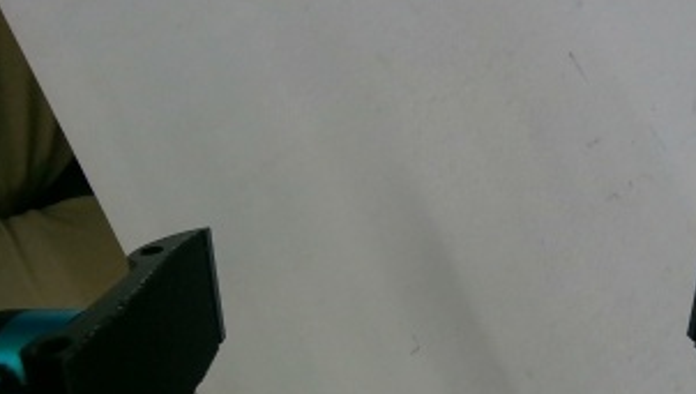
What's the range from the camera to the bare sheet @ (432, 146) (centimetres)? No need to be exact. Its depth is about 24 cm.
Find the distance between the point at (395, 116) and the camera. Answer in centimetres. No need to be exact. Looks like 25 cm.
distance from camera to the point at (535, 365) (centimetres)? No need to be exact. I'd say 22 cm.
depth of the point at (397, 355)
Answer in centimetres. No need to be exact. Around 23 cm.
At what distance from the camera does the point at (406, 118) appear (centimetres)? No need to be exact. That's 24 cm.
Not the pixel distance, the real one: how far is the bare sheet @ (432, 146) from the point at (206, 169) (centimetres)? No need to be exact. Just about 11 cm.
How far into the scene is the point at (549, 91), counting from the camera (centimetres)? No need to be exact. Approximately 24 cm.
